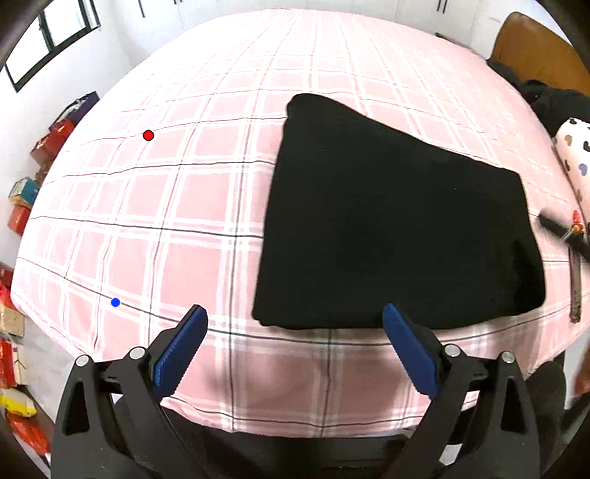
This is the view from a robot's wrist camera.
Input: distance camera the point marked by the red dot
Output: Approx. 249 mm
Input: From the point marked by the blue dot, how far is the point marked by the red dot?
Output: Approx. 229 mm
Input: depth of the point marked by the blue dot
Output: Approx. 164 mm
